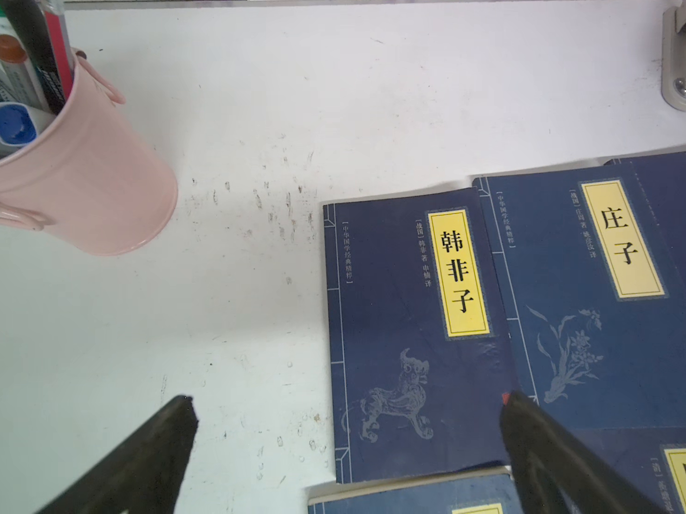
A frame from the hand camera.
Check whether the book near (421,356) lies right of the TCP.

Yes

Q: lateral offset of the blue cover near (616,364) from the end effector's fingertips.

Taken left-right from the claw, the blue cover near (616,364) is located 18.5 cm to the right.

Distance the end effector must still advance to come level with the book near (421,356)?

To be level with the book near (421,356), the gripper must still advance 9.7 cm.

What's the forward offset of the blue cover near (616,364) from the fingertips along the tool axis?

The forward offset of the blue cover near (616,364) from the gripper's fingertips along the gripper's axis is 9.3 cm.

